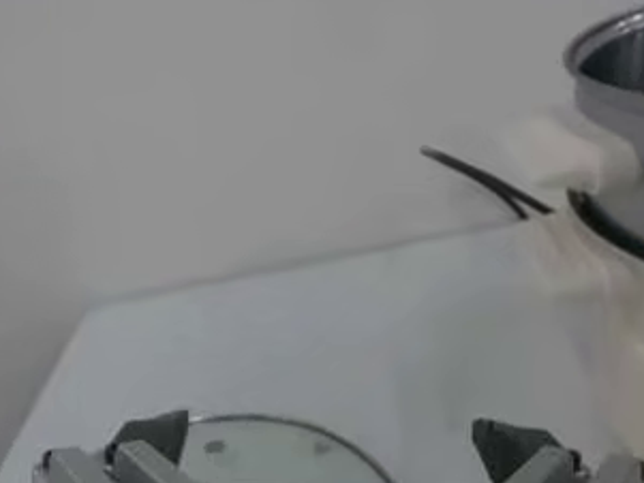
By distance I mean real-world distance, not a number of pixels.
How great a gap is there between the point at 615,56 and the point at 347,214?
1.121 ft

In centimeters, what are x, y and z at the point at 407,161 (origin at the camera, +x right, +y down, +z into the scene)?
(8.2, -7.8, 69.2)

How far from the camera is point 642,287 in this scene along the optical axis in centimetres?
32.5

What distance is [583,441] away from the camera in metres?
0.44

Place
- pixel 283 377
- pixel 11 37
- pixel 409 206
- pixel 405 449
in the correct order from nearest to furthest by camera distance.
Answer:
pixel 405 449 → pixel 283 377 → pixel 11 37 → pixel 409 206

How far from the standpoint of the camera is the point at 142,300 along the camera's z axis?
2.389ft

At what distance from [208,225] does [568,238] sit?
418mm

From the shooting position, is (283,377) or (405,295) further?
(405,295)

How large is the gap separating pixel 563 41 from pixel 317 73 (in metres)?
0.23

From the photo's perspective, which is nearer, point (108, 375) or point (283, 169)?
point (108, 375)

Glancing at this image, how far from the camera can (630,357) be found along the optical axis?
36.3cm

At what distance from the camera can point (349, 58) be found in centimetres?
64.9

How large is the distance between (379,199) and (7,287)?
0.40 meters

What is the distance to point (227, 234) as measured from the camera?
2.330ft

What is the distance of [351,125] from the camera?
674 mm

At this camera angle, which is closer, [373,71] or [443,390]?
[443,390]

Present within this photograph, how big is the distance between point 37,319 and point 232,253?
223 mm

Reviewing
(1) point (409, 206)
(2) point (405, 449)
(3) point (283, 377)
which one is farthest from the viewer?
(1) point (409, 206)

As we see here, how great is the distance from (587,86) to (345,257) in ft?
1.37

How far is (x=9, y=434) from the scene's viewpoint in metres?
0.79

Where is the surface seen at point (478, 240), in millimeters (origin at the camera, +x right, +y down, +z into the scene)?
(153, -1, 701)

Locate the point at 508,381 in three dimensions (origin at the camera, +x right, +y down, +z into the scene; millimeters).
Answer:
(131, 99, 501)

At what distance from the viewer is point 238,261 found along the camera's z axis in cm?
72.3
